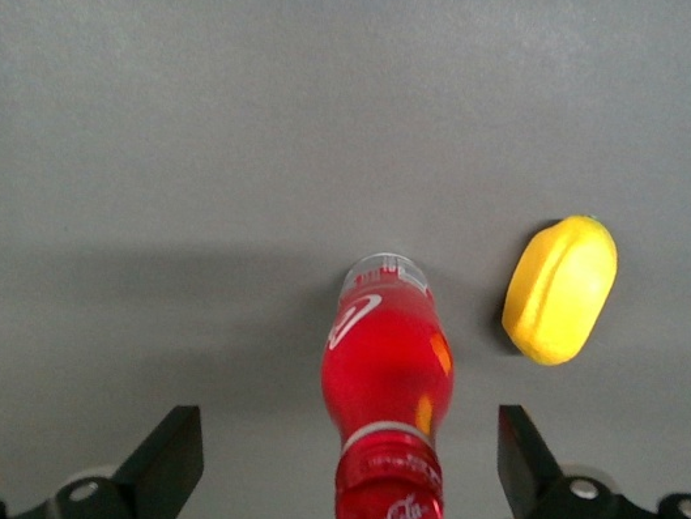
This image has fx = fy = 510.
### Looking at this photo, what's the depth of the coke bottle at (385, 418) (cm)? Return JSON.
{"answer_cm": 14.3}

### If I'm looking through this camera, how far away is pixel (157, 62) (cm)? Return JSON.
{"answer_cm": 27.2}

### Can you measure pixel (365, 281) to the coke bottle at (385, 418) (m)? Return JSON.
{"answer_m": 0.101}

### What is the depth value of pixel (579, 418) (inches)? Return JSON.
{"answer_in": 12.1}

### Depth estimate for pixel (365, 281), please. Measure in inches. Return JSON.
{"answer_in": 9.4}

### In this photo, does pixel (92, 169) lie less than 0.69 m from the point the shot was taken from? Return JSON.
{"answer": true}

